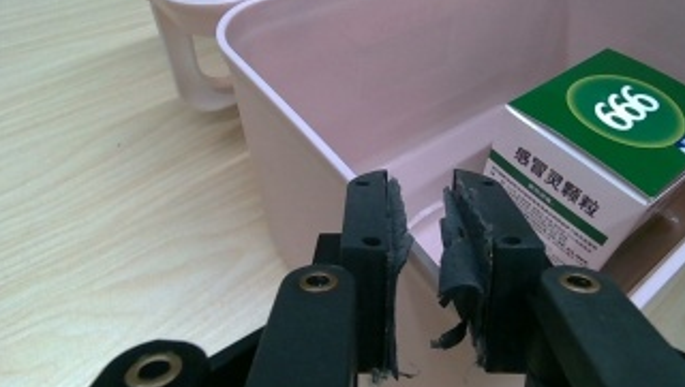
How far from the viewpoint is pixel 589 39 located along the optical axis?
0.863 feet

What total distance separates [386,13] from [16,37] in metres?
0.325

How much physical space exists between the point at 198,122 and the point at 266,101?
0.199 metres

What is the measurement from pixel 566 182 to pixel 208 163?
0.678 ft

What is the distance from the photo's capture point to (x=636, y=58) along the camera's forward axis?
24.6 cm

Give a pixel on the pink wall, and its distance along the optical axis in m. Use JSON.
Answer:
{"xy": [281, 71], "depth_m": 0.201}

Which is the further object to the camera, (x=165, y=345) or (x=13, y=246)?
(x=13, y=246)

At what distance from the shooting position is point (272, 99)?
0.421 ft

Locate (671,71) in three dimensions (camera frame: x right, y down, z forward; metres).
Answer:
(0.177, -0.066, 0.234)

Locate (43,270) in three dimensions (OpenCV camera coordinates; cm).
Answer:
(-15.1, 3.9, 24.9)

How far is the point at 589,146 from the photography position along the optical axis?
0.192 meters

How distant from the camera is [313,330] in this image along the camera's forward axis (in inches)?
2.43

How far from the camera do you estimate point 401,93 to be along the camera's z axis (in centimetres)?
25.8

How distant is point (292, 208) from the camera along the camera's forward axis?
188 millimetres

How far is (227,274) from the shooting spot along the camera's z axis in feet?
0.806

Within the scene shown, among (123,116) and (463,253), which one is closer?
(463,253)

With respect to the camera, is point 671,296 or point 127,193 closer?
point 671,296

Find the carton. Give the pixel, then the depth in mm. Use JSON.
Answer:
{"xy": [613, 146], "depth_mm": 192}
